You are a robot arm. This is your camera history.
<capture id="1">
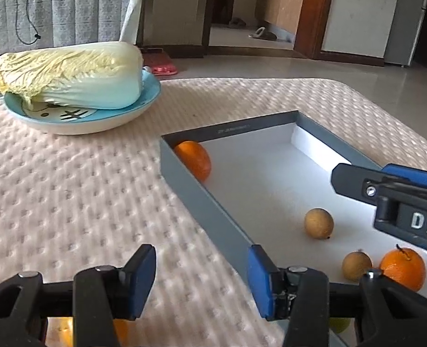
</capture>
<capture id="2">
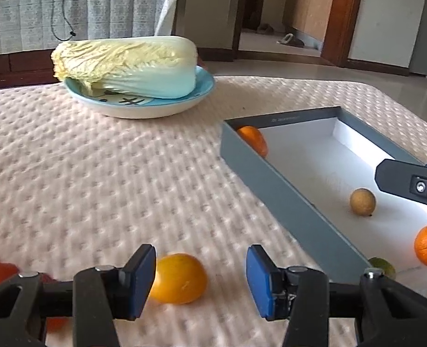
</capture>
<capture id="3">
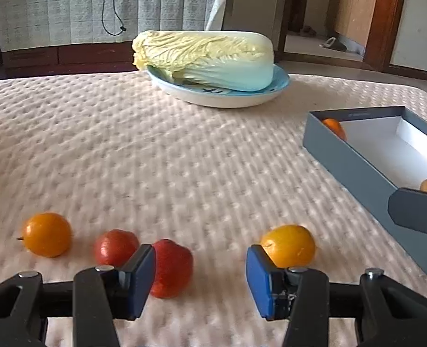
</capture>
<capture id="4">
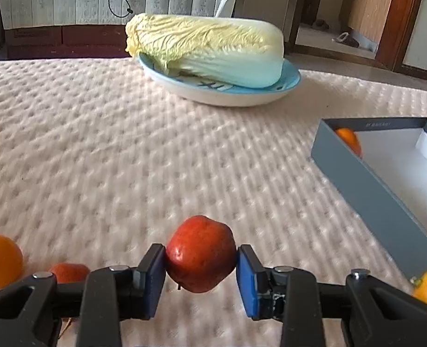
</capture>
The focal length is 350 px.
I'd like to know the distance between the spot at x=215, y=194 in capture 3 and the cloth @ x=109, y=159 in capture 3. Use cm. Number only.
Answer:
10.8
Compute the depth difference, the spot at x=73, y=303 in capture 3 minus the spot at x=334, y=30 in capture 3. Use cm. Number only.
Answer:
-312.5
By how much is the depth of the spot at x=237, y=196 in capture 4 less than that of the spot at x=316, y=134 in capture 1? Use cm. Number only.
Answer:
10.1
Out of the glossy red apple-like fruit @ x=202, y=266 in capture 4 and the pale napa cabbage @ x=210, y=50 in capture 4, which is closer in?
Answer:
glossy red apple-like fruit
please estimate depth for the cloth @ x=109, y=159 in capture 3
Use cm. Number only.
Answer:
32.0
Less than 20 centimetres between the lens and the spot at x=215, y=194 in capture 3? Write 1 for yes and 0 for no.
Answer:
0
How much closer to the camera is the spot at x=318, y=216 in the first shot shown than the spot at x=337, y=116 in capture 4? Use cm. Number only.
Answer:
14.4
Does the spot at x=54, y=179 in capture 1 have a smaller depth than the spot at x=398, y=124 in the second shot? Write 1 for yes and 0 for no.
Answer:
1
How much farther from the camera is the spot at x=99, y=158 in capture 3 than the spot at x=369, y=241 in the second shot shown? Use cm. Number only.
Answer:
4.7
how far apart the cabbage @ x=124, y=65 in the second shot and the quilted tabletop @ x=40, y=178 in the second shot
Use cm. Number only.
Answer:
18.2
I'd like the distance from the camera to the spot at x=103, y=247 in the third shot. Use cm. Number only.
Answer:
20.1
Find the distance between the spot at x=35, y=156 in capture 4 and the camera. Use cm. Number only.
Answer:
26.4
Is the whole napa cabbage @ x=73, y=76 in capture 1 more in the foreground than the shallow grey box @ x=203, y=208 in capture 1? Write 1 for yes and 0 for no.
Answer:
0
